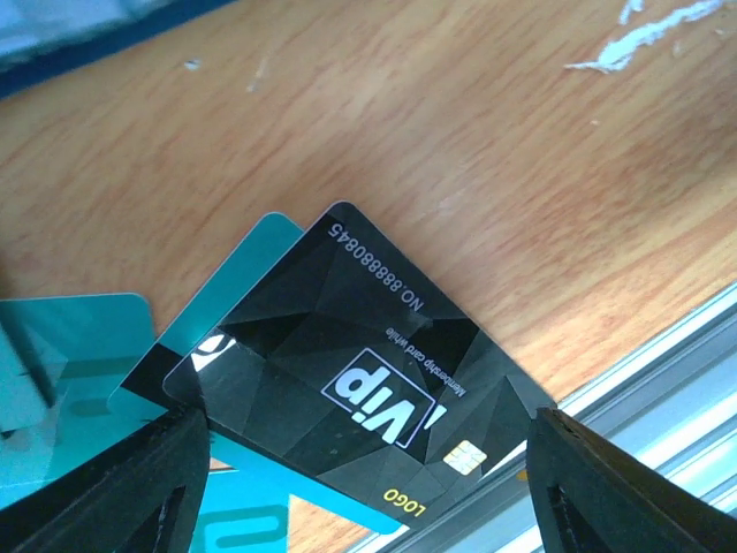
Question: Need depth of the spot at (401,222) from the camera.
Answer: 9.0 cm

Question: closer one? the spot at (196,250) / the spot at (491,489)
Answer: the spot at (196,250)

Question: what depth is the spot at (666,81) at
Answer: 9.0 cm

